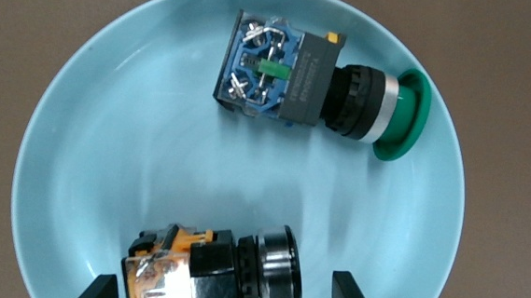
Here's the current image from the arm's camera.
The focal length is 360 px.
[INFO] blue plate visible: YES
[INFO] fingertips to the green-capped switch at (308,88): 9.4 centimetres
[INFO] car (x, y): can't see any car
